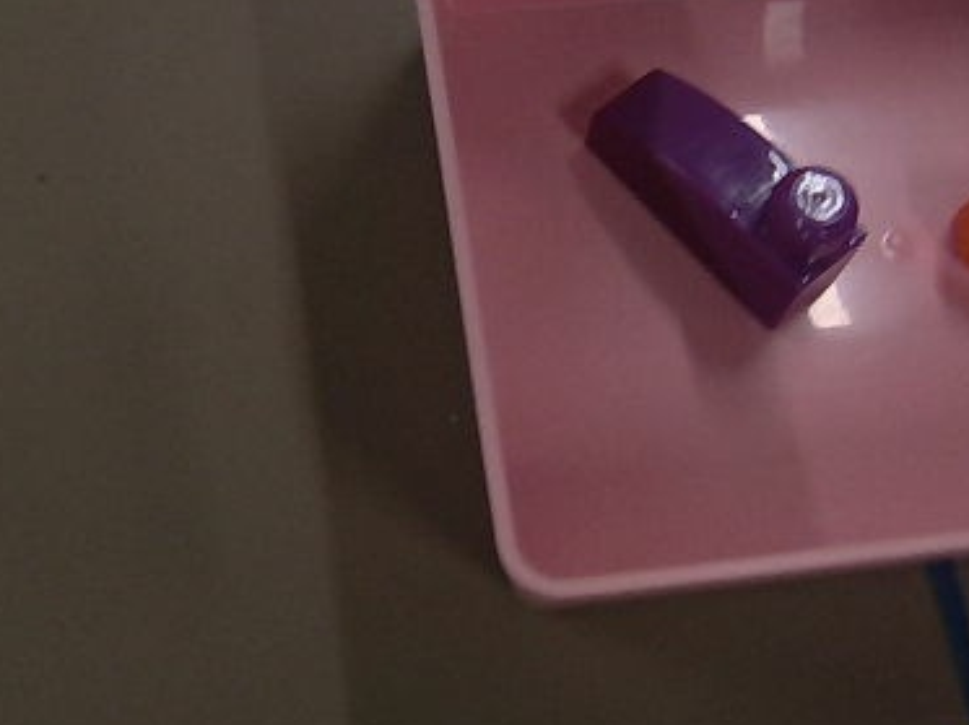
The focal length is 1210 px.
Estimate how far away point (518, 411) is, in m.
0.399
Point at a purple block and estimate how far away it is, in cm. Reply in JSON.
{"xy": [772, 227], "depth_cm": 37.0}
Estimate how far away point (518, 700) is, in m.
0.376
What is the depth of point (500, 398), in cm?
40.0
